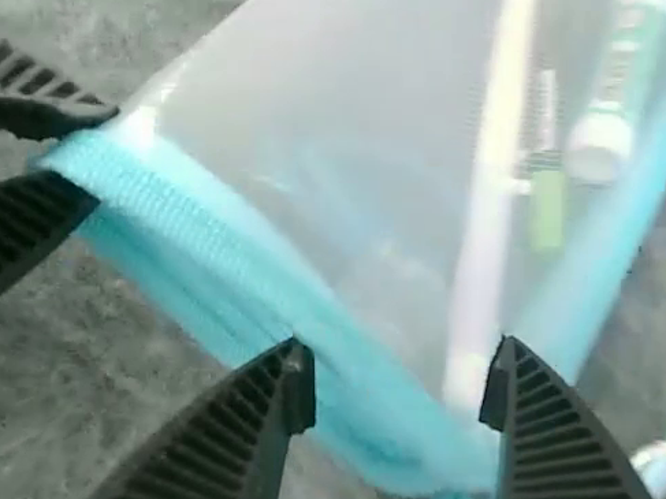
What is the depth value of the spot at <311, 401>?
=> 12.8 centimeters
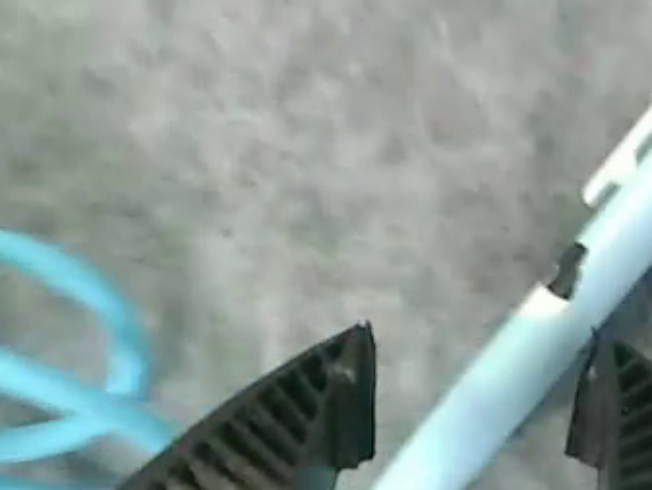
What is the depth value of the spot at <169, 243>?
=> 15.4 centimeters
